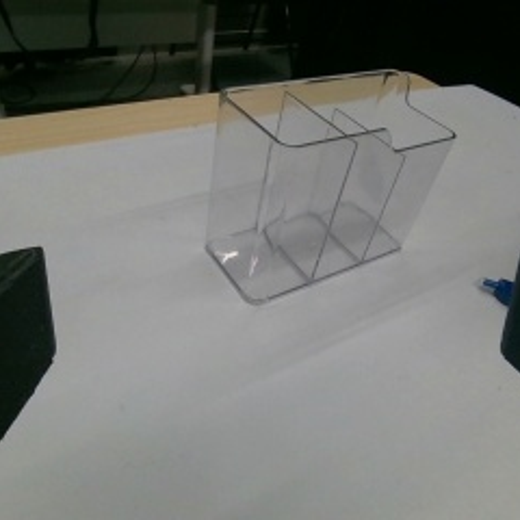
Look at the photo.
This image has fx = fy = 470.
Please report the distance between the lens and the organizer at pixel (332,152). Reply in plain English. The organizer at pixel (332,152) is at a depth of 213 millimetres.
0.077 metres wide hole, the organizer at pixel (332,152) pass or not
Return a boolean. false
